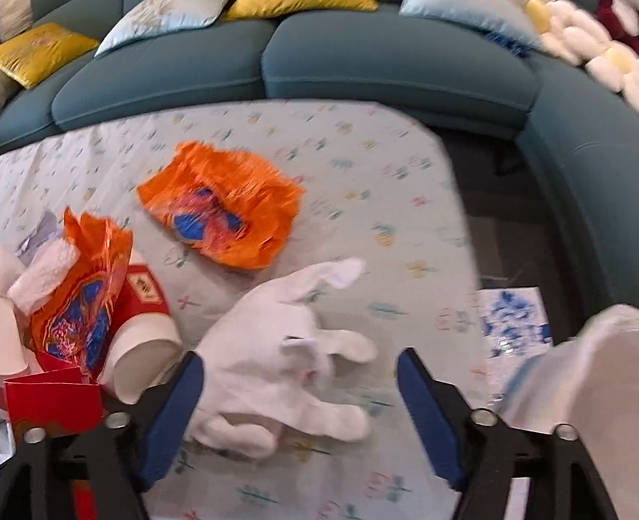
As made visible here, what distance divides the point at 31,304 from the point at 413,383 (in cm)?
20.1

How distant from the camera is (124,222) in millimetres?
237

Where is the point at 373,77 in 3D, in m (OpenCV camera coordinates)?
(0.129, -0.420, 0.633)

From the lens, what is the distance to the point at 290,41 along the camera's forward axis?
2.016 feet

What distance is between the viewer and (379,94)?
2.215 feet

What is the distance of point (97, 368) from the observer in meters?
0.129

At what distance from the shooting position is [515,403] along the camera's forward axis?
0.162 m

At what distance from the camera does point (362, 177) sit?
0.843 feet

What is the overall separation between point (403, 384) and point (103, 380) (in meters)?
0.147

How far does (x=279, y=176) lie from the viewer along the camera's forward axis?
214 millimetres

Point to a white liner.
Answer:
[605,392]

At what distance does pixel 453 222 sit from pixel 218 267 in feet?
0.590

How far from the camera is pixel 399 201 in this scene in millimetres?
242

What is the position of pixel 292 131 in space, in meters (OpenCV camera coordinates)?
(-0.026, -0.129, 0.296)

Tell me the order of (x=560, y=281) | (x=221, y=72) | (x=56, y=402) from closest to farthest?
(x=56, y=402) < (x=221, y=72) < (x=560, y=281)

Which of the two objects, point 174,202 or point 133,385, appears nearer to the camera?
point 133,385

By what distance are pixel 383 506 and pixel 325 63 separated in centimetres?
75.8

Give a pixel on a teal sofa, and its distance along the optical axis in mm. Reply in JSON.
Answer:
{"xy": [376, 51], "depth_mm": 601}

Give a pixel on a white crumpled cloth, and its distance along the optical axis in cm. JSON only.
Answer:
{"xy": [279, 371], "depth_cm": 14.8}

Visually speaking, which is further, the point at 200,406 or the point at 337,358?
the point at 337,358
